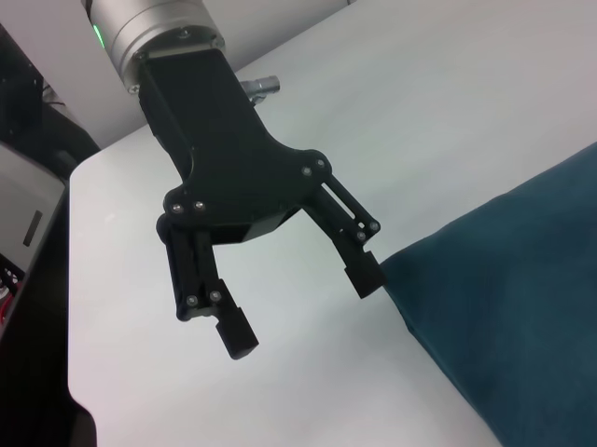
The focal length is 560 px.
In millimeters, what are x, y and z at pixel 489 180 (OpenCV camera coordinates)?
(137, -34, 421)

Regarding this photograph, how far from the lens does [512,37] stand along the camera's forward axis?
0.54 metres

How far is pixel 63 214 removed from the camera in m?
0.67

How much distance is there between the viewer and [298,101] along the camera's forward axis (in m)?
0.63

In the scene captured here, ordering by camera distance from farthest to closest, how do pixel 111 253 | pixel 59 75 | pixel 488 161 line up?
pixel 59 75
pixel 111 253
pixel 488 161

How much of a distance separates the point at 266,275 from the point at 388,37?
1.143 feet

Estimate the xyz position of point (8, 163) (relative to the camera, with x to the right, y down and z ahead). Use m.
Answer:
(-0.766, -0.163, 1.479)

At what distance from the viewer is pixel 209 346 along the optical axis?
1.372 ft

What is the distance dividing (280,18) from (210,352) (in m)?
0.51

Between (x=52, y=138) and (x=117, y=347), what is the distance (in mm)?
1163

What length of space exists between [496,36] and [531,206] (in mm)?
244

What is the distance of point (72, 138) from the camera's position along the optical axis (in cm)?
147.7

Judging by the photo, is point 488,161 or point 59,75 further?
point 59,75

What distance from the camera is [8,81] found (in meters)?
1.29

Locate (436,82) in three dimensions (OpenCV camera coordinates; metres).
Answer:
(0.126, -0.138, 0.544)

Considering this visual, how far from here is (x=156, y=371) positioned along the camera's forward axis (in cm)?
42.3

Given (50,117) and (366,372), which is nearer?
(366,372)

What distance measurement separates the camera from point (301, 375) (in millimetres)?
366

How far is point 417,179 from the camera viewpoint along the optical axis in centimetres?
45.5

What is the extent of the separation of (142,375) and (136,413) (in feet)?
0.10

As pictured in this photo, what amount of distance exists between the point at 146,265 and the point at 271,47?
39.4 cm

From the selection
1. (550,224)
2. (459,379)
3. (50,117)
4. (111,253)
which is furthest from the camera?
(50,117)

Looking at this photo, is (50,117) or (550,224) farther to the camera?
(50,117)
